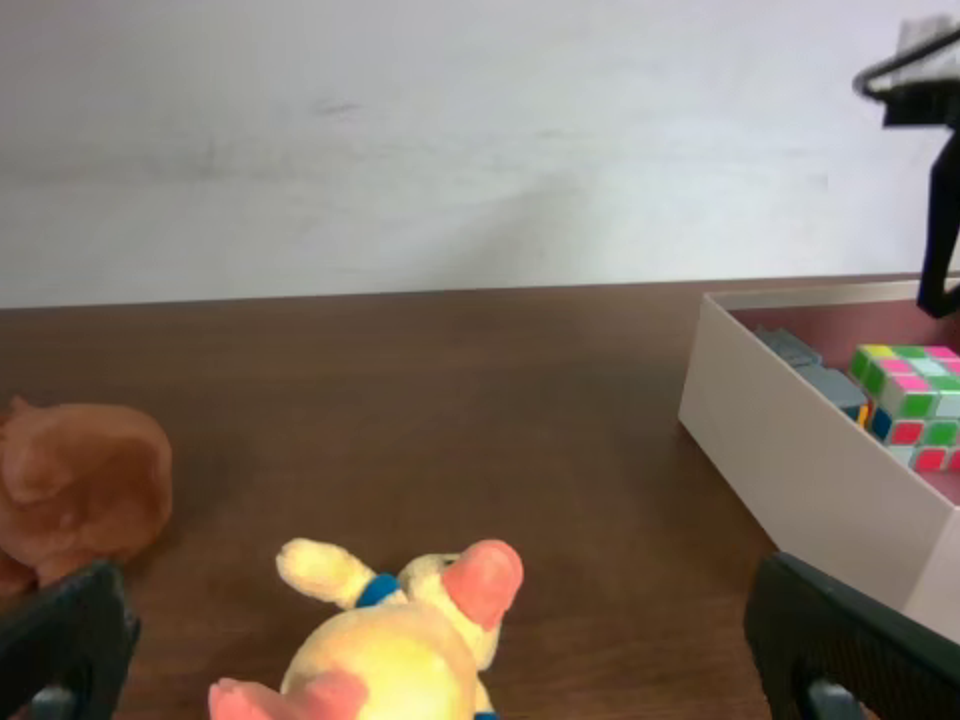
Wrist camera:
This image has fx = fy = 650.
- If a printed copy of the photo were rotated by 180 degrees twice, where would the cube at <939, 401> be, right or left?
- Right.
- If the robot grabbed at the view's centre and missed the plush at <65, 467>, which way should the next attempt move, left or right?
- Left.
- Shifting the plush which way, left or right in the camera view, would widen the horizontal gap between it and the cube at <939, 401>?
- Left.
